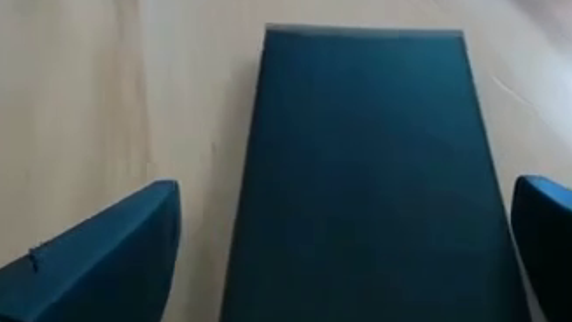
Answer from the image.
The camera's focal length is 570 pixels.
1. Give the straight-line distance between the flat black bar located at (x=366, y=149) and the tool tip.
(A) 24 mm (B) 12 mm
(B) 12 mm
